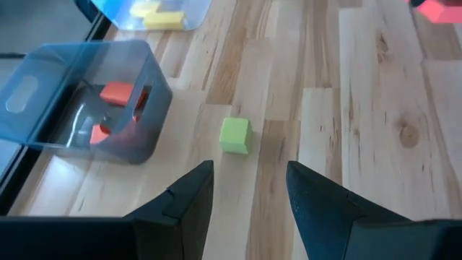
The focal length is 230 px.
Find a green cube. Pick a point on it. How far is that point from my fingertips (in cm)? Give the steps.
Where the fingertips would meet: pixel (254, 173), depth ≈ 11.0 cm
Green cube: pixel (235, 135), depth ≈ 25.1 cm
Ahead = object depth − fingertip depth = 25.1 − 11.0 = 14.1 cm
Right of the fingertips ≈ -0.7 cm
Down from the fingertips ≈ -1.5 cm
Distance = √(ahead² + right² + down²) = √(14.1² + (-0.7)² + (-1.5)²) = 14.2 cm
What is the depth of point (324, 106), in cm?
27.4
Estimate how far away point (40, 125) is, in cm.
33.1
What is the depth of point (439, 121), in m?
0.238
